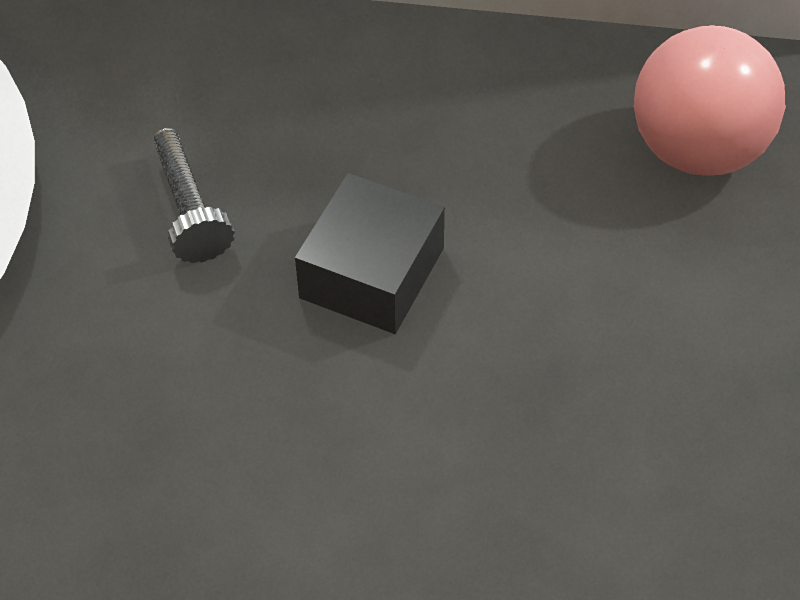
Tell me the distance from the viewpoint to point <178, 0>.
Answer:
From the lens, point <178, 0> is about 67.5 centimeters away.
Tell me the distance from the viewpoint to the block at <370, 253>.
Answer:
From the lens, the block at <370, 253> is about 56.3 centimeters away.
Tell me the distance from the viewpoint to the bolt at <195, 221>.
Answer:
From the lens, the bolt at <195, 221> is about 57.4 centimeters away.
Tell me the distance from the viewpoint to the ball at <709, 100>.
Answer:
From the lens, the ball at <709, 100> is about 57.2 centimeters away.
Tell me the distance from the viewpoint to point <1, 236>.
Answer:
From the lens, point <1, 236> is about 58.1 centimeters away.
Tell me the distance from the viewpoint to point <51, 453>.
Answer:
From the lens, point <51, 453> is about 54.5 centimeters away.
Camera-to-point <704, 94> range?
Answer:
The distance from the camera to point <704, 94> is 57.2 centimeters.
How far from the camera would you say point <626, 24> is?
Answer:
Judging by eye, point <626, 24> is 66.4 centimeters from the camera.
